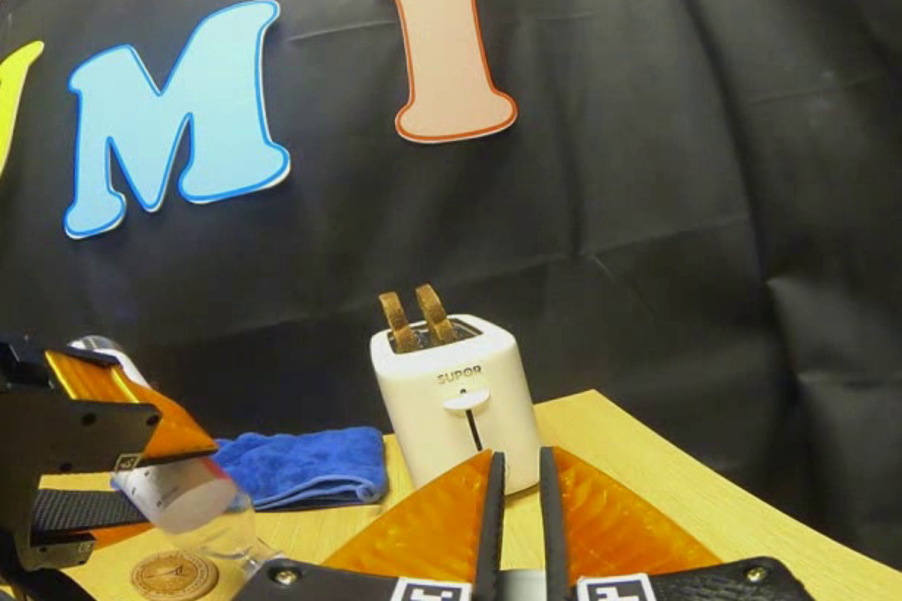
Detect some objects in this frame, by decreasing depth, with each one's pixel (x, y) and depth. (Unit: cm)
- blue letter M: [213, 94], 46.3 cm
- blue cloth: [340, 466], 39.5 cm
- white toaster: [445, 403], 33.0 cm

